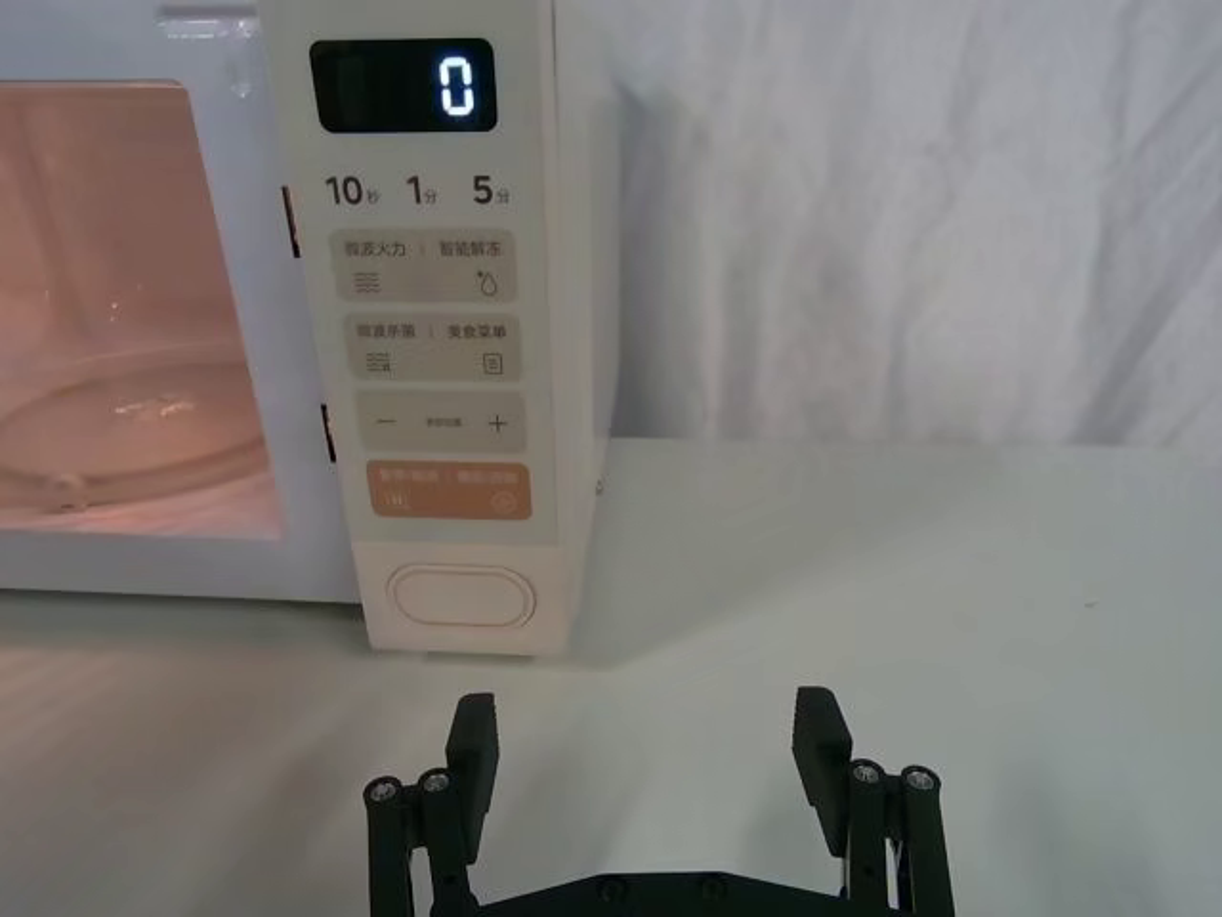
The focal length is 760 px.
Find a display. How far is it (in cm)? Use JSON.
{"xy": [403, 86], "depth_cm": 21.3}
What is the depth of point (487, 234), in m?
0.230
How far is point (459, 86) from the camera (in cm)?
21.3
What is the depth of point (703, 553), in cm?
39.5
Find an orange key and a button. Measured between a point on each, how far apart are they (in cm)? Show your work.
Orange key: at (436, 493), depth ~ 27.1 cm
Button: at (463, 595), depth ~ 29.1 cm
Difference across the image ~ 4.0 cm
Depth difference = 29.1 - 27.1 = 2.0 cm
Total distance = sqrt(difference across the image**2 + depth difference**2) = sqrt(4.0**2 + 2.0**2) = 4.5 cm
